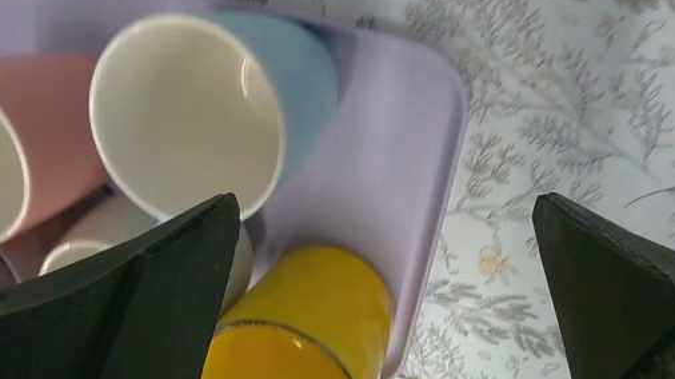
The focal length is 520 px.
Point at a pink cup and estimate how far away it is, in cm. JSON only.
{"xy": [30, 163], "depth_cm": 21.7}
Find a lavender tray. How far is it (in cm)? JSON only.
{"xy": [371, 192], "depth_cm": 29.9}
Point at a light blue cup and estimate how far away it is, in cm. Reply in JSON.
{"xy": [216, 103], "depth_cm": 26.5}
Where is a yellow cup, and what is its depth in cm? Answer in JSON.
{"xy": [294, 363], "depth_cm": 28.1}
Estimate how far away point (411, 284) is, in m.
0.31
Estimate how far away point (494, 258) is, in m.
0.30
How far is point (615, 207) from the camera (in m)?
0.28
